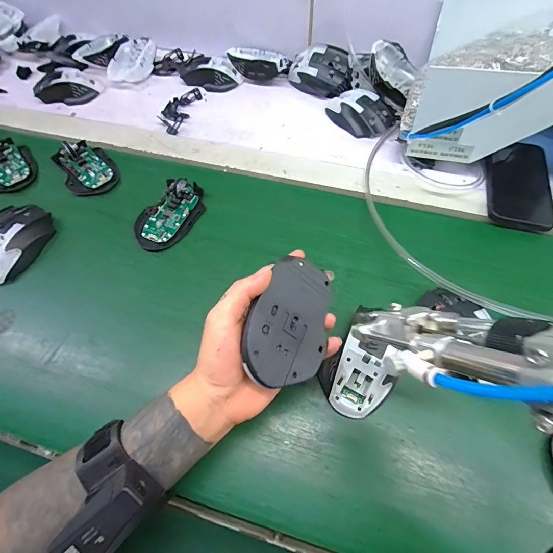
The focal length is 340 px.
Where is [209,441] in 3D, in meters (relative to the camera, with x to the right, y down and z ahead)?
(-0.054, 0.132, 0.269)

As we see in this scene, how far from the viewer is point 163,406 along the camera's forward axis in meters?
0.261

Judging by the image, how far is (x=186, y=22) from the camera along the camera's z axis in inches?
29.13

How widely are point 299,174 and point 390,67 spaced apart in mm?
252

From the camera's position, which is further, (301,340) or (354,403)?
(354,403)

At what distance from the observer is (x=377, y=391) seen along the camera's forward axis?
32.6 cm

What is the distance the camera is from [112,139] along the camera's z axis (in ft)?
1.822

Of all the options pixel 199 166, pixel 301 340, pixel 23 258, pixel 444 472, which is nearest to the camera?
pixel 301 340

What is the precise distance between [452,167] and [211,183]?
357mm

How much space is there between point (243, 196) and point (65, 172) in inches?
11.09

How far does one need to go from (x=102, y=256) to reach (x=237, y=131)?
0.944 feet

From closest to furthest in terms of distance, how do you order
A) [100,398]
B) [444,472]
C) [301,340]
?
[301,340] → [444,472] → [100,398]

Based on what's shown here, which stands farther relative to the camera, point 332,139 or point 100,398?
point 332,139

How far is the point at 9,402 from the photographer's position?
1.186ft

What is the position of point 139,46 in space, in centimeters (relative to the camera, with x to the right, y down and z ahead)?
(-26.5, -44.4, 65.1)

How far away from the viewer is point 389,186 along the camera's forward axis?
47.8 centimetres

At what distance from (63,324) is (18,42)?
63.1 centimetres

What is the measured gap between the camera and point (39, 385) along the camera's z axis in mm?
365

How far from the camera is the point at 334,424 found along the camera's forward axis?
33.5 centimetres

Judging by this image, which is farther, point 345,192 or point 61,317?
point 345,192

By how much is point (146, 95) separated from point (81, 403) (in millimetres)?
524

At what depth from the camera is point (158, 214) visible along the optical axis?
18.18 inches

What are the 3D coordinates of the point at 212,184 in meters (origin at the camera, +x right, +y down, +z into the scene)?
(-0.094, -0.136, 0.497)
